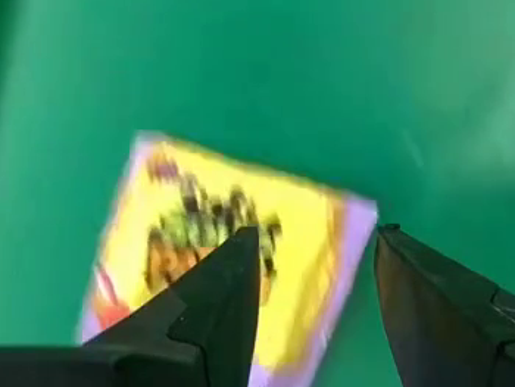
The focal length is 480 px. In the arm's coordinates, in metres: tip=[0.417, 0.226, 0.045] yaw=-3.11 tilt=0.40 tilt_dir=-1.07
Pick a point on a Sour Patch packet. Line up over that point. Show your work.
Sour Patch packet: at (197, 194)
Going straight down, the gripper lands at: (331, 228)
Error right in the picture: about -0.040 m
Error up in the picture: about 0.009 m
Picture right, in the arm's axes = (cos(yaw), sin(yaw)) = (cos(-3.11), sin(-3.11)) = (-1.000, -0.032)
Picture up, in the arm's axes = (-sin(yaw), cos(yaw)) = (0.032, -1.000)
Move = error right * picture right + error up * picture up = -0.040 * (-1.000, -0.032) + 0.009 * (0.032, -1.000) = (0.040, -0.008) m
Goal = tip + move = (0.417, 0.226) + (0.040, -0.008) = (0.457, 0.218) m
Distance to move = sqrt(0.040^2 + (-0.008)^2) = 0.041 m
Lined up already (within 0.02 m)? 0.041 >= 0.02, so no
